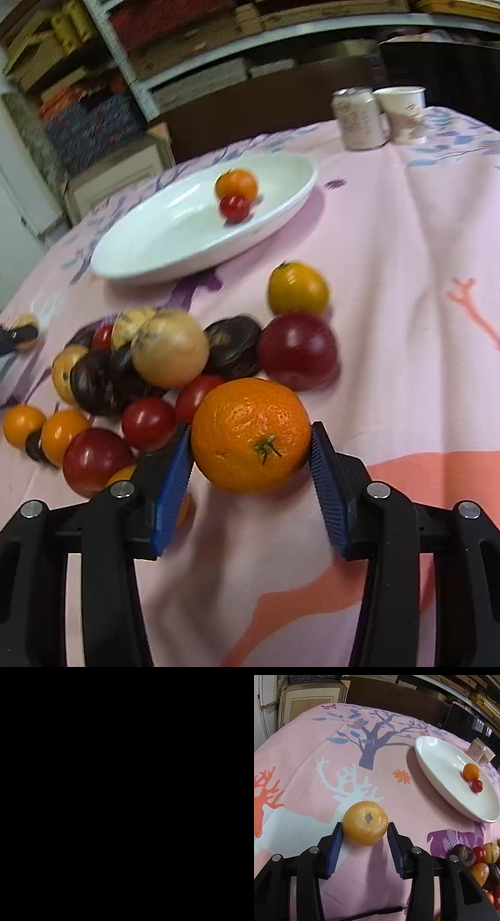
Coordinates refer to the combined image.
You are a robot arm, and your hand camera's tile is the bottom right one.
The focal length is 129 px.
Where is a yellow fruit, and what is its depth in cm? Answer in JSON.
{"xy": [365, 823], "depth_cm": 10.5}
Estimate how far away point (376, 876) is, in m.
0.110
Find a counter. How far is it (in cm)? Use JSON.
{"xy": [303, 773], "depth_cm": 16.4}
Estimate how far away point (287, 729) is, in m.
0.242
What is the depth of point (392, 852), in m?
0.098
